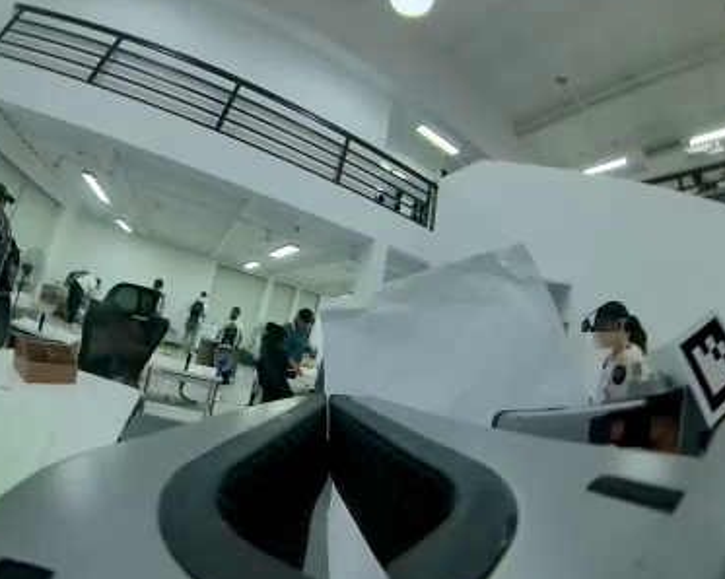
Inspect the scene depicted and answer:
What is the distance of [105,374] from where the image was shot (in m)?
1.195

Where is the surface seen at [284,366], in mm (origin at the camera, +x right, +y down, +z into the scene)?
(-563, 577, 2100)

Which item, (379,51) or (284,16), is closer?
(284,16)

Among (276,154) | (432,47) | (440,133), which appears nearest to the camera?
(276,154)

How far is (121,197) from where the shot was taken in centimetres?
377.3

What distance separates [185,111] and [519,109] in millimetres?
5912

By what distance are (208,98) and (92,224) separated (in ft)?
15.669

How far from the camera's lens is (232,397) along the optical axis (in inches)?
162.78

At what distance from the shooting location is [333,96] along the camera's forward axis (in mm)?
3512

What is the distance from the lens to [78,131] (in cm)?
176.0

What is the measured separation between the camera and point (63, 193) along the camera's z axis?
13.426ft

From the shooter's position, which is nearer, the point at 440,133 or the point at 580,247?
the point at 580,247

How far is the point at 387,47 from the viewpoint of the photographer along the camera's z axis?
3592 millimetres

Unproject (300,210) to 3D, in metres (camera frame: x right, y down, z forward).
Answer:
(-0.651, -0.834, 2.970)

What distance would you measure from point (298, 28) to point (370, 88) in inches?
55.42

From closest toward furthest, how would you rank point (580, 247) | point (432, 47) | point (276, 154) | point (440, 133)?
1. point (580, 247)
2. point (276, 154)
3. point (432, 47)
4. point (440, 133)

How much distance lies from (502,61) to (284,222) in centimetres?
452.5

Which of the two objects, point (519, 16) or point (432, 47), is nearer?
point (519, 16)

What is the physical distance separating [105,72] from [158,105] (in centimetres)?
73.6

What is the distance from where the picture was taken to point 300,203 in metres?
2.931

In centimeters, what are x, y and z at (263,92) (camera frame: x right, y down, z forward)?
(-110.0, -226.9, 278.5)

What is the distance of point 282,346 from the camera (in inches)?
82.45

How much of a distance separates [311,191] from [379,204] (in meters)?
0.915
